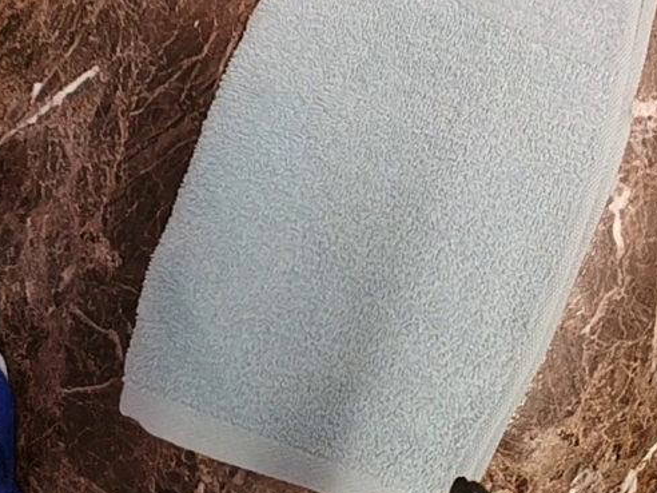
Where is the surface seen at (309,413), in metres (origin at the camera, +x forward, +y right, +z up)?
(0.169, -0.007, -0.065)

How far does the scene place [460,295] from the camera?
0.165m

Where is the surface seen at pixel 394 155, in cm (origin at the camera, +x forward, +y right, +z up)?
(16.8, 2.5, 3.4)

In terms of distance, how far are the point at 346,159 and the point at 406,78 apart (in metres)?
0.040

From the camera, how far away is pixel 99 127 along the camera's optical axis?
7.38 inches

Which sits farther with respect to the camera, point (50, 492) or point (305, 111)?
point (50, 492)

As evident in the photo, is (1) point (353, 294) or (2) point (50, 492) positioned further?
(2) point (50, 492)

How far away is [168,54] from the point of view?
18.3 cm

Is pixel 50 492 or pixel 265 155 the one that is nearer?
pixel 265 155

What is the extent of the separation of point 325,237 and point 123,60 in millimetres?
126

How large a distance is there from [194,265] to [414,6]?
13.7cm

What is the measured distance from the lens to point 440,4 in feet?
0.543

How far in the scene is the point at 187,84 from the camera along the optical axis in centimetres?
18.1

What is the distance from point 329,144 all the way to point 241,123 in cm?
3.5

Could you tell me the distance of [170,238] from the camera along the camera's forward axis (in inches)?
6.90

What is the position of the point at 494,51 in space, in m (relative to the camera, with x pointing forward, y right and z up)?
(0.163, 0.066, 0.078)

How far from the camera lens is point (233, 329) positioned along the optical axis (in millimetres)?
172

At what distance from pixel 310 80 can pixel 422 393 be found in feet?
0.419

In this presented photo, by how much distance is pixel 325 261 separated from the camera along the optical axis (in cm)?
16.9

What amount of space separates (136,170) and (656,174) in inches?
8.64

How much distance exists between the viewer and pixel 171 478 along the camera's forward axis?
18.3 cm
